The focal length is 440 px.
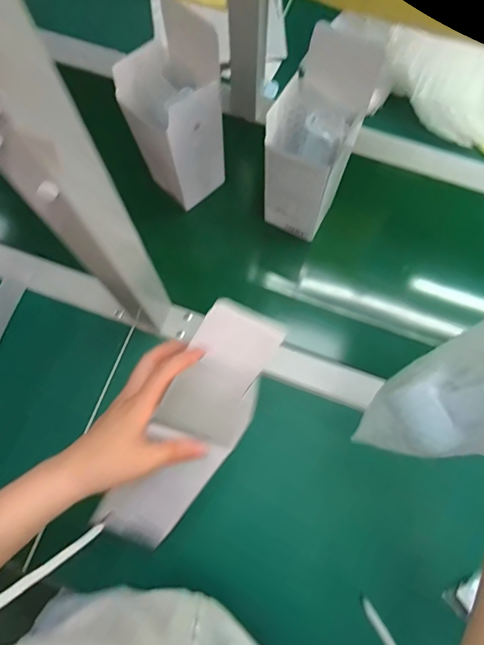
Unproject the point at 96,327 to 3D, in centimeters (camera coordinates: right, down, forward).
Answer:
(-18.3, 0.6, 55.0)

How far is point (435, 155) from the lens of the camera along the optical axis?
0.632 meters

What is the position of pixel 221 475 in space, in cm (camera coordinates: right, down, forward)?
(-2.4, 18.0, 51.1)

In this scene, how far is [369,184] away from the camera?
985 millimetres

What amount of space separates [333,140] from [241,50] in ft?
0.612

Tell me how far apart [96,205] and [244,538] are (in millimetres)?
378

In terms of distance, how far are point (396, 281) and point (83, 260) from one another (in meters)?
0.841

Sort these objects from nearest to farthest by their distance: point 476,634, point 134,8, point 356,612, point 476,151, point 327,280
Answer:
1. point 476,634
2. point 356,612
3. point 476,151
4. point 134,8
5. point 327,280

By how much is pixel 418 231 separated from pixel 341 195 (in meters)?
0.195

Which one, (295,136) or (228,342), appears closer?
(228,342)

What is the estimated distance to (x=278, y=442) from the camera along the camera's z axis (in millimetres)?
511

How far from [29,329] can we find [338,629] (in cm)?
47.1

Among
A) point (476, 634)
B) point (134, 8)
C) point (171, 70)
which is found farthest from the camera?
point (134, 8)

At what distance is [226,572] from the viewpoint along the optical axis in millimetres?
466

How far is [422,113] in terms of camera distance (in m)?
0.573

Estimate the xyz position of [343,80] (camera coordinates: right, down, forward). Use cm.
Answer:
(9.9, -23.6, 42.4)

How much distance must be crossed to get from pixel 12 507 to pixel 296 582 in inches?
11.35

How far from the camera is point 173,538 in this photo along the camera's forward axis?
0.487m

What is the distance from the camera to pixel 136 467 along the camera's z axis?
0.339 meters

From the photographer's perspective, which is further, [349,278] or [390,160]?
[349,278]

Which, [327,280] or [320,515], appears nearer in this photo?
[320,515]

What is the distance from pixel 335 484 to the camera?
1.559 feet

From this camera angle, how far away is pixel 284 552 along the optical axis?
1.513ft
